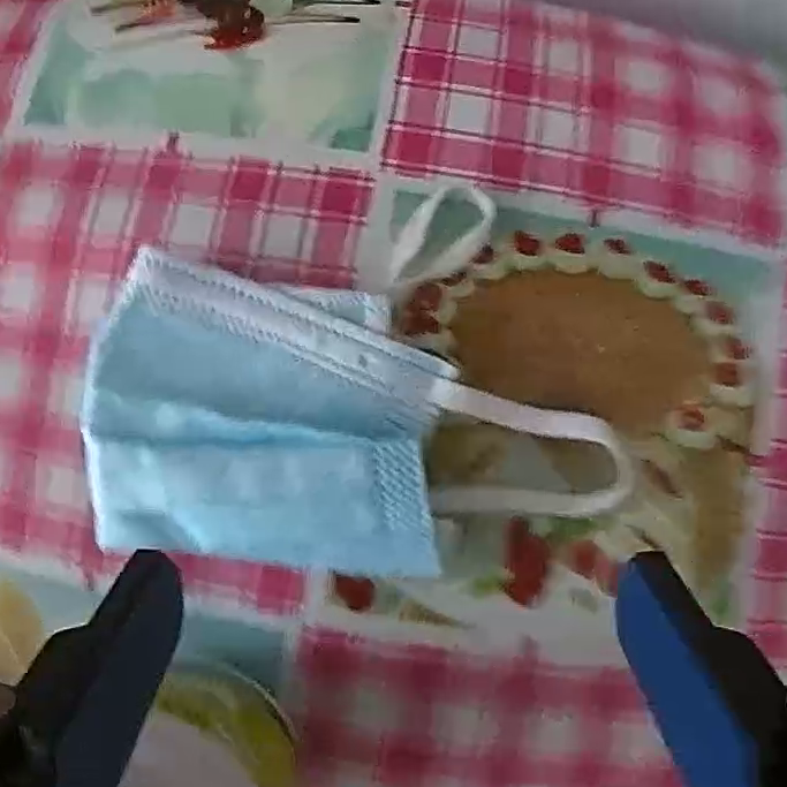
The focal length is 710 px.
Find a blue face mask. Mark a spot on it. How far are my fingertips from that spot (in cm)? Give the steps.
Where the fingertips would meet: pixel (391, 562), depth ≈ 13.1 cm
Blue face mask: pixel (252, 420), depth ≈ 16.3 cm
Ahead = object depth - fingertip depth = 16.3 - 13.1 = 3.2 cm
Right of the fingertips ≈ -3.2 cm
Down from the fingertips ≈ -2.5 cm
Straight-line distance = √(ahead² + right² + down²) = √(3.2² + (-3.2)² + (-2.5)²) = 5.2 cm
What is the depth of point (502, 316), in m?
0.184
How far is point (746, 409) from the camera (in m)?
0.179
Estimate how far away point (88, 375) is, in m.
0.167
